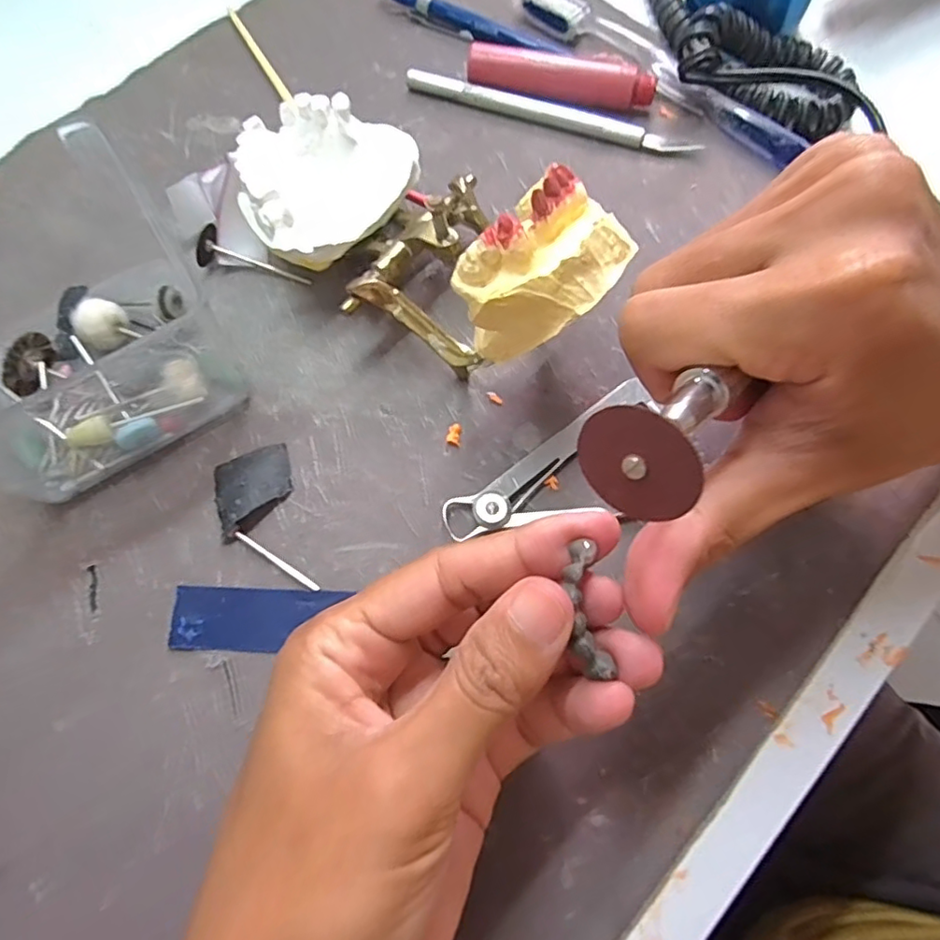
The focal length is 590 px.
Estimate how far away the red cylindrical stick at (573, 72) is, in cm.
27.7
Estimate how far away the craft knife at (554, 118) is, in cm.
27.7
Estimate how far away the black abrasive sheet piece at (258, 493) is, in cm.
21.6
